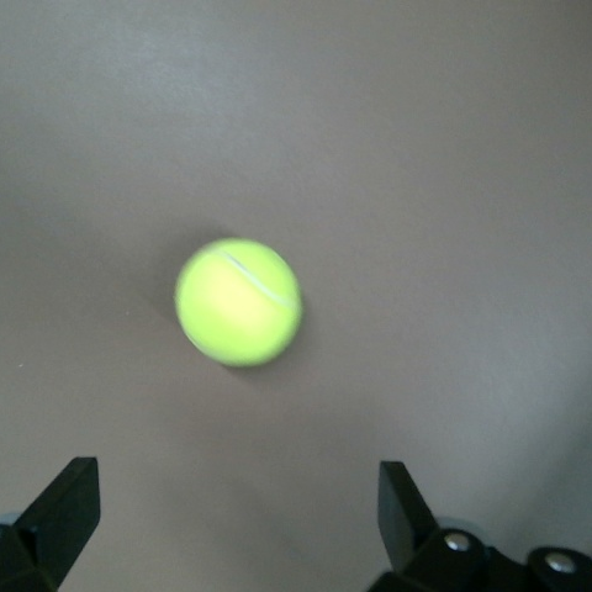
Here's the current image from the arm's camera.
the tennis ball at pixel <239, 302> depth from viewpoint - 246 millimeters
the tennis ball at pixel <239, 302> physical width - 72 millimeters
